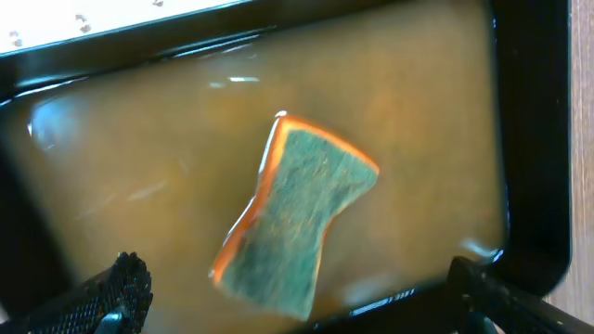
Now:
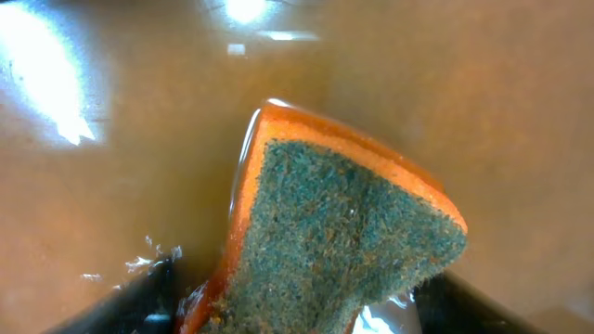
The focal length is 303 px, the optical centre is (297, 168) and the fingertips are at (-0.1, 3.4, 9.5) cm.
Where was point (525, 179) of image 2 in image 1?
[413, 155]
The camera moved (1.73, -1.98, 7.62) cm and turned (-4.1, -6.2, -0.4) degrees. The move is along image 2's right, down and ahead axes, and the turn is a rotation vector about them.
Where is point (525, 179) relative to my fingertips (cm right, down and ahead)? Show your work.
In image 1: (413, 155)
Lens distortion: small
Without the rotation = (413, 155) rotated by (4.1, 6.2, 0.4) degrees = (453, 133)
Parallax in x = 453 - 525 = -72 px
Pixels from centre = 453 - 297 = 156 px
Depth = (focal length * move right - pixels from centre * move ahead) / parallax = (303 * 1.73 - 156 * 7.62) / (-72) = (524.19 - 1188.72) / (-72) = -664.53 / (-72) = 9.2 cm
Right of the camera ≈ 7.1 cm
Down from the camera ≈ 0.4 cm
Offset = (right, down, depth) - fingertips = (7.1, 0.4, 9.2) - (-0.1, 3.4, 9.5) = (7.2, -3.0, -0.3) cm
Would closing now pinch that exact spot? no
